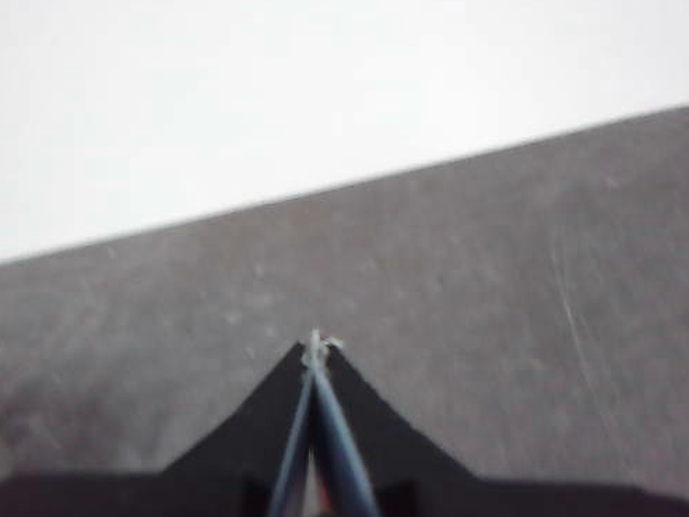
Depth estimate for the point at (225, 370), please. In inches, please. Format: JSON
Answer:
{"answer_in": 19.2}
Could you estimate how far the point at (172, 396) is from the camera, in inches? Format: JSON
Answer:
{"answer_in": 18.7}
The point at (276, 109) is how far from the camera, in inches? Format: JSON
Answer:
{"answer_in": 29.1}
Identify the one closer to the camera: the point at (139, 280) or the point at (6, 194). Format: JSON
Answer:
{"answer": "point at (139, 280)"}
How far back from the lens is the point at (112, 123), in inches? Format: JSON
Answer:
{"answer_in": 29.2}
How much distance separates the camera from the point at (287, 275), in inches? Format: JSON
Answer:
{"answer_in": 23.9}
